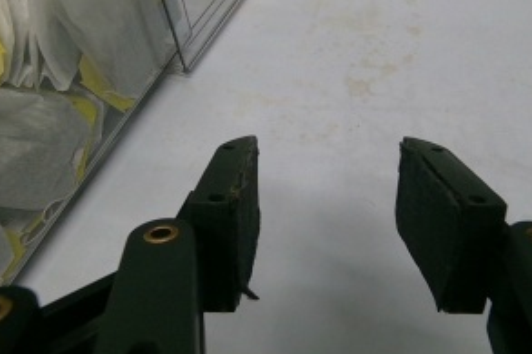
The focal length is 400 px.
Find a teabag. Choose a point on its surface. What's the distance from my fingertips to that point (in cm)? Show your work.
Where the fingertips would meet: at (328, 178), depth: about 11.2 cm
Teabag: at (19, 158), depth: about 11.8 cm
Ahead = object depth - fingertip depth = 11.8 - 11.2 = 0.6 cm
Right of the fingertips: about -9.3 cm
Down from the fingertips: about -0.6 cm
Total distance = sqrt(ahead^2 + right^2 + down^2) = sqrt(0.6^2 + (-9.3)^2 + (-0.6)^2) = 9.3 cm
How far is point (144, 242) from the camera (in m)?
0.067
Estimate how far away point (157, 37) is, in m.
0.164
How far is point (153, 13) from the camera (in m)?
0.157
